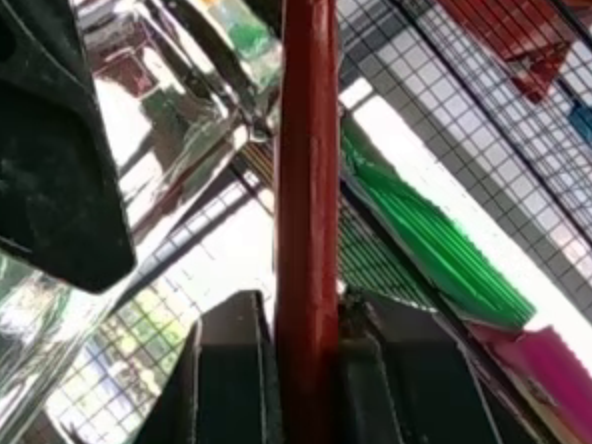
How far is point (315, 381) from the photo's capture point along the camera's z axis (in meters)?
0.077

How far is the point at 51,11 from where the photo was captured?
2.63 inches

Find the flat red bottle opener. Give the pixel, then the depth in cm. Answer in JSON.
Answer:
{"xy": [305, 107], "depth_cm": 8.8}

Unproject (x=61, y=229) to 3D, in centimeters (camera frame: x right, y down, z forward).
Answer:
(-2.3, 0.1, 7.5)

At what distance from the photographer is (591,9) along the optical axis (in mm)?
401

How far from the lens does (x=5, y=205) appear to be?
72 mm

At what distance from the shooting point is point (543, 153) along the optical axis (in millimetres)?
501

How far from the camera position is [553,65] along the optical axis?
1.410 feet

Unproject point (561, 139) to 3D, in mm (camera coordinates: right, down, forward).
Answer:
(152, -48, 473)

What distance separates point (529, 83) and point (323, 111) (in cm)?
40.4

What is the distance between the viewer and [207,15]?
10.4 cm

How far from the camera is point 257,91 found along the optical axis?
0.109 m

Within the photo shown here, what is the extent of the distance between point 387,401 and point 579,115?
0.405 m
